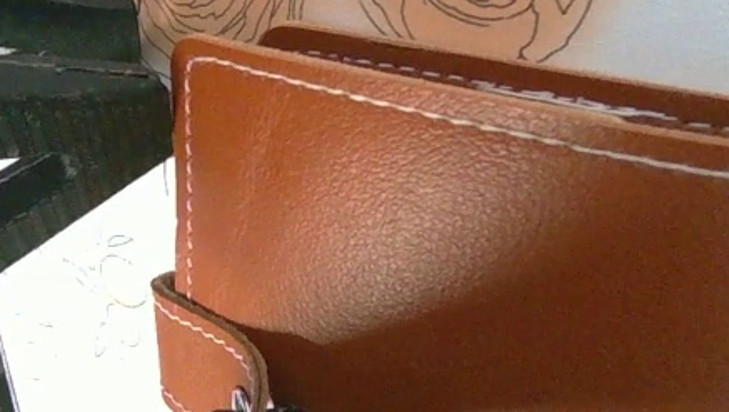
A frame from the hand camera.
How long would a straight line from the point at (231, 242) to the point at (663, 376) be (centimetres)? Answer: 5.1 centimetres
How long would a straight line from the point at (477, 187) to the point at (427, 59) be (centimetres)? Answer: 2.2 centimetres
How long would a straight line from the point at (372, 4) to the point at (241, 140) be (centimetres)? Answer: 2.4 centimetres
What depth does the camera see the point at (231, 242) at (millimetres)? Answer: 93 millimetres
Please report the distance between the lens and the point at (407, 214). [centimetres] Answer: 7.8 centimetres
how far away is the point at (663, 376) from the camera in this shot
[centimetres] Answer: 7.1 centimetres
